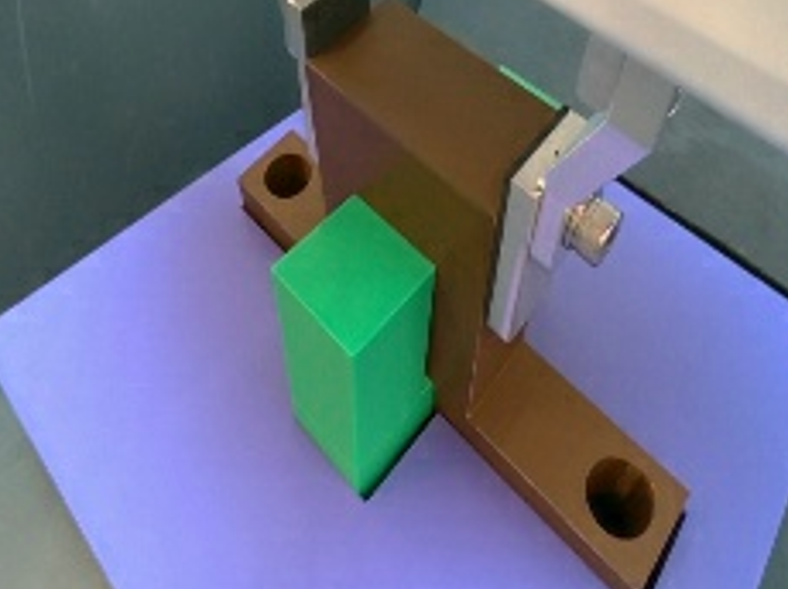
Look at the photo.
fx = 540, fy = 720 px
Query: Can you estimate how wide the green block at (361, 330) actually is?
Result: 0.039 m
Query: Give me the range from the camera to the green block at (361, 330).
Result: 0.129 m
